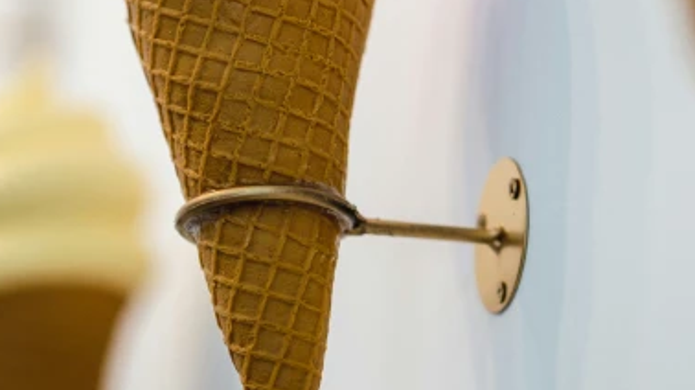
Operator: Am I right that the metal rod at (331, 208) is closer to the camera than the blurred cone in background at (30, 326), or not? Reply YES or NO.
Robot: YES
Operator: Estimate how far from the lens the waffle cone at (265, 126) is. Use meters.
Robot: 0.723 meters
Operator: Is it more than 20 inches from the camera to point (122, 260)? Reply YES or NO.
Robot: YES
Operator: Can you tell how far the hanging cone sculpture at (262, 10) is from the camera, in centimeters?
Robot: 72.7 centimeters
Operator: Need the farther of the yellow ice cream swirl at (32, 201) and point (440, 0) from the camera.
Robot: the yellow ice cream swirl at (32, 201)
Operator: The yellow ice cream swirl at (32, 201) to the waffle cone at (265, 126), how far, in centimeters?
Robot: 30.7 centimeters
